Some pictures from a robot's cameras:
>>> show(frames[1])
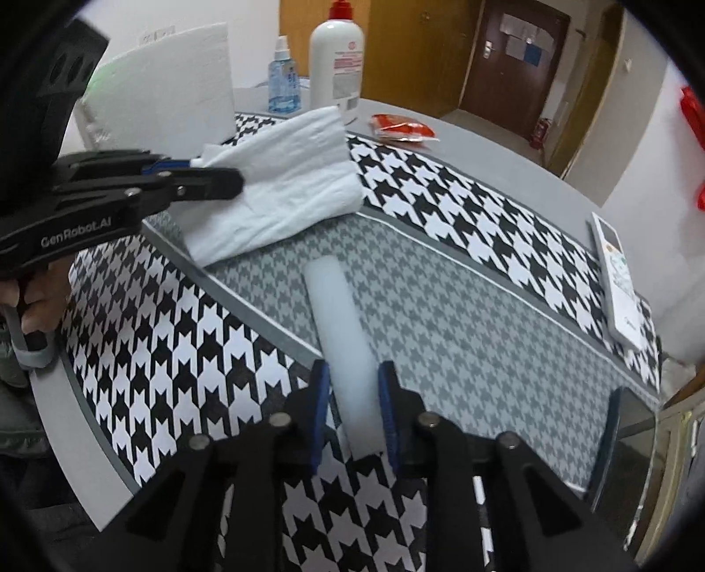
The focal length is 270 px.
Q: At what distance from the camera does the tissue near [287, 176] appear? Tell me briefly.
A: About 14.8 cm from the camera.
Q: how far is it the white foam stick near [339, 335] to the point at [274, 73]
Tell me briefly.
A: 37.8 cm
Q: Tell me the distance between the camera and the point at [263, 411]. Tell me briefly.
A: Looks like 11.6 cm.
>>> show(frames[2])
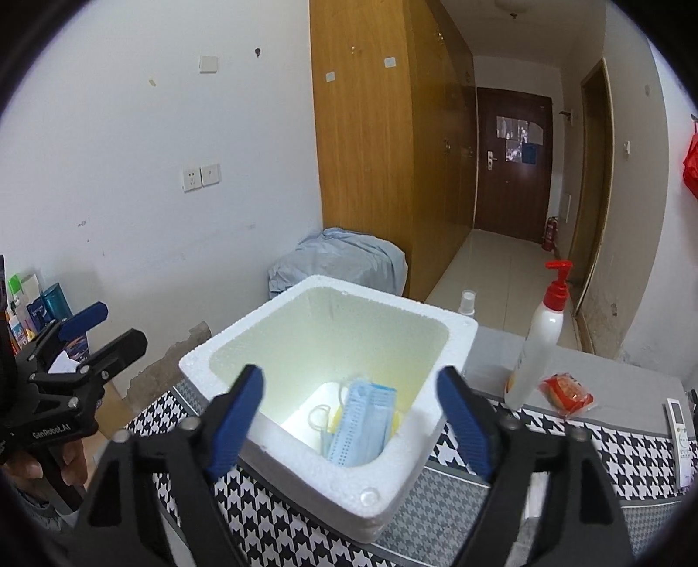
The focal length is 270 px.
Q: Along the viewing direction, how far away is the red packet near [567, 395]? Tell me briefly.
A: Looks like 25.7 cm.
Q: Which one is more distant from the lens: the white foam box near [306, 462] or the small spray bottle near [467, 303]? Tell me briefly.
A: I'd go with the small spray bottle.
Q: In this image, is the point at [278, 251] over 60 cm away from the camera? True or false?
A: true
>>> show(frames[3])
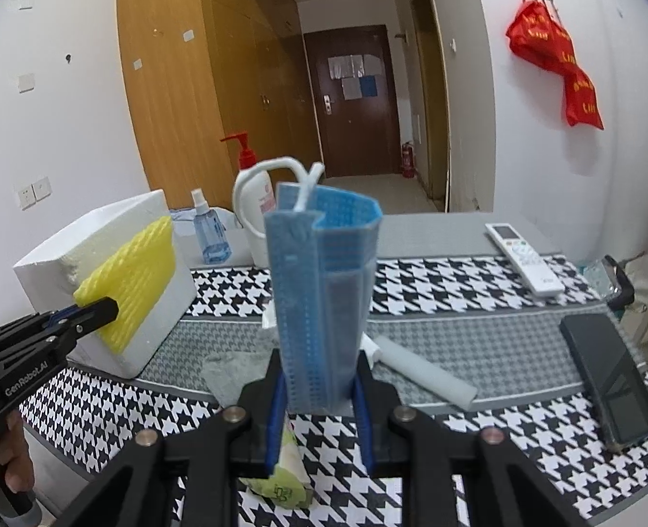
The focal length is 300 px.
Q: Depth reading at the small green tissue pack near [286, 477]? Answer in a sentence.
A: The small green tissue pack near [286, 477] sits about 14.3 cm away.
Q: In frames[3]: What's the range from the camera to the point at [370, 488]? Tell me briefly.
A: The camera is 15.3 cm from the point at [370, 488].
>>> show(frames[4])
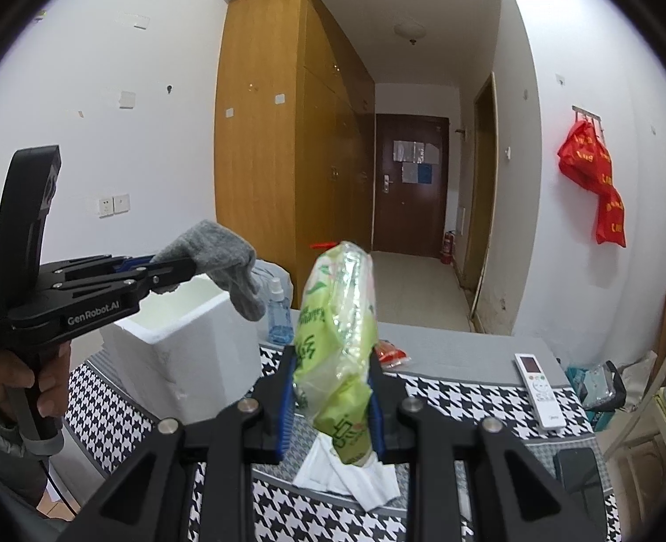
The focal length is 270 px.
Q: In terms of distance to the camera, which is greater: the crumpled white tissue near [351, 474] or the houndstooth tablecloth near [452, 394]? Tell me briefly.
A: The houndstooth tablecloth is the more distant one.
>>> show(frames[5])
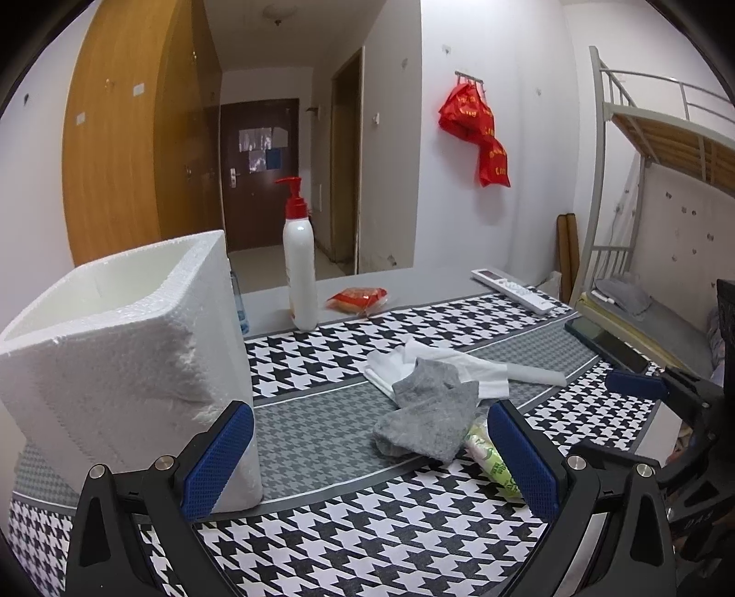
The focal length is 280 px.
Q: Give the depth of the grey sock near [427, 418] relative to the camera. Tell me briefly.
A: The depth is 22.1 cm.
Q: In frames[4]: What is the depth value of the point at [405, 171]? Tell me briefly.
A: Roughly 349.7 cm from the viewpoint.
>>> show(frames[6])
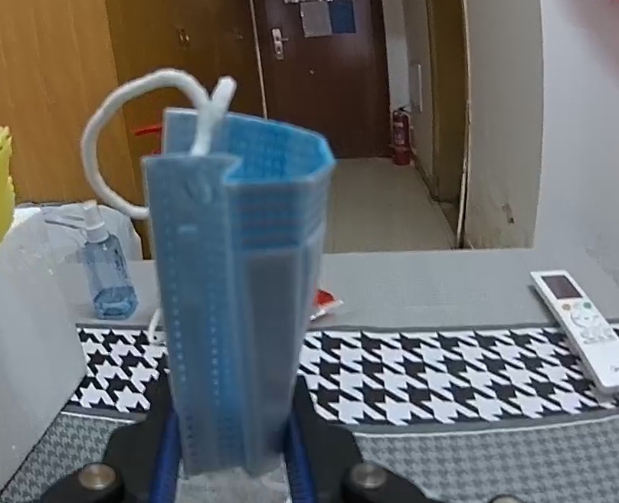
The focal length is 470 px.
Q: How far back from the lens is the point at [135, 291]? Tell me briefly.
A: Approximately 52.2 cm.
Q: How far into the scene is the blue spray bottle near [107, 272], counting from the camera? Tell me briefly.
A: It's roughly 45.2 cm from the lens.
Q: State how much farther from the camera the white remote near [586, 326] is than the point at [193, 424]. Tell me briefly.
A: The white remote near [586, 326] is 27.8 cm farther back.
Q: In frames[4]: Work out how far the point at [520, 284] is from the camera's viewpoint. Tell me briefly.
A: Depth: 114.2 cm.
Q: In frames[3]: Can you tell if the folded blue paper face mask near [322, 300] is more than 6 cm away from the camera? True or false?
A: true
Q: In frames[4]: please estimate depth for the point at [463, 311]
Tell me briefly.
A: Looks like 219.2 cm.
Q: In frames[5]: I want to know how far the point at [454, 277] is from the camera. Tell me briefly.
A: It's roughly 56.4 cm from the lens.
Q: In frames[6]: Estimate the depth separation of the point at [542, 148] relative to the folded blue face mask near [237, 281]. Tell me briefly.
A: 113.0 cm farther.
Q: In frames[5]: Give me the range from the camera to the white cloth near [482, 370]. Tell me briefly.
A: I'd say 27.4 cm.
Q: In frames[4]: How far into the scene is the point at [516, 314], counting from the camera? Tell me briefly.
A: The depth is 115.0 cm.
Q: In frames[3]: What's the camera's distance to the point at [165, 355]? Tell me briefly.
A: The point at [165, 355] sits about 29.3 cm away.
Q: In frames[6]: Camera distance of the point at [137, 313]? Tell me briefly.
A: Roughly 47.4 cm from the viewpoint.
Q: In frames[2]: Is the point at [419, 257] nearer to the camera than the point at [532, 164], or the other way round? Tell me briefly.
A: The point at [419, 257] is in front.
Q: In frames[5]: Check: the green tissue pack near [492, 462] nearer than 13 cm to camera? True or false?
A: false
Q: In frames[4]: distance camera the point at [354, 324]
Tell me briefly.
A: The camera is 10.0 cm from the point at [354, 324].
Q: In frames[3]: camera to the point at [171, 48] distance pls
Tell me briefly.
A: Estimated at 107.2 cm.
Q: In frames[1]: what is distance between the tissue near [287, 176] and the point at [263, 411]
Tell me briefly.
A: ~13.1 cm
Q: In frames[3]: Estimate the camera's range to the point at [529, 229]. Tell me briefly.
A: 43.4 cm from the camera.
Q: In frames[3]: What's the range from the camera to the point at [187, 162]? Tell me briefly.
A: It's roughly 141.3 cm from the lens.
